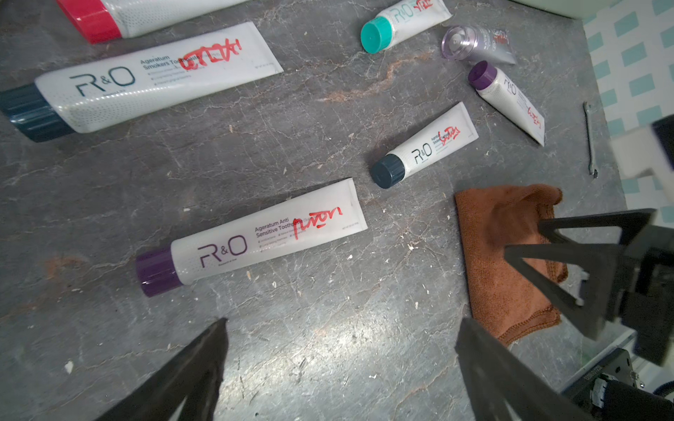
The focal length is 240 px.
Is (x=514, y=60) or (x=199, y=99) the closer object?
(x=199, y=99)

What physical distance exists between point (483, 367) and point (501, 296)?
9.10 inches

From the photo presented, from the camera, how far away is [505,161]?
12.89 inches

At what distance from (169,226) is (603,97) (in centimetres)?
81.3

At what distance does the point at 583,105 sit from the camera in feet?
1.461

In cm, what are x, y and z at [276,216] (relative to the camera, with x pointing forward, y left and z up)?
(18.4, 4.8, -0.8)

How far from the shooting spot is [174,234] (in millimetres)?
174

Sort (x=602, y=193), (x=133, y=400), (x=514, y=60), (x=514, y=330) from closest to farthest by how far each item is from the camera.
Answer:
(x=133, y=400) → (x=514, y=330) → (x=514, y=60) → (x=602, y=193)

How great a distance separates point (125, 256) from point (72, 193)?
0.168 feet

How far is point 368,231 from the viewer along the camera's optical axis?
235 millimetres

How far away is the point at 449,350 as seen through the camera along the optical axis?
254 mm

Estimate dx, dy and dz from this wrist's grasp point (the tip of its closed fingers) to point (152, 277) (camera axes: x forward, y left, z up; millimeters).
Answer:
(49, 114, 9)

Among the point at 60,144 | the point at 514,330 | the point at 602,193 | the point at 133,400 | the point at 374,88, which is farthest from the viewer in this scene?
the point at 602,193

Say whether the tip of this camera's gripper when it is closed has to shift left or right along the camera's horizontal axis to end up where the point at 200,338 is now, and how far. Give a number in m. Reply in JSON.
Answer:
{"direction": "left", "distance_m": 0.048}

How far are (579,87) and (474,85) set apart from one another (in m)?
0.319

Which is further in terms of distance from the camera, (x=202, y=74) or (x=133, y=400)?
(x=202, y=74)

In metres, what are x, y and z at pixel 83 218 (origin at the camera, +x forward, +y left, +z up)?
(0.157, 0.170, -0.008)

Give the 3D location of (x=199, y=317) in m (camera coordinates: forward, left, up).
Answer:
(0.174, 0.102, -0.078)

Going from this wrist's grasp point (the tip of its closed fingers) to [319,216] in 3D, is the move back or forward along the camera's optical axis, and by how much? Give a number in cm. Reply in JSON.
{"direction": "forward", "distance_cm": 10.7}

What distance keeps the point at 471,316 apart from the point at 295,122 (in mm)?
278

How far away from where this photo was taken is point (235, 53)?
0.639 feet

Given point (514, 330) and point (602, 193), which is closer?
point (514, 330)

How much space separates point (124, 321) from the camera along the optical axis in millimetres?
158

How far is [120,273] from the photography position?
16.0cm

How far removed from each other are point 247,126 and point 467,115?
0.265 meters

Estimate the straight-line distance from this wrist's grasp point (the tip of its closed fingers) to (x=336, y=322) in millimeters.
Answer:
126

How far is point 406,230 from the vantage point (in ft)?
0.825
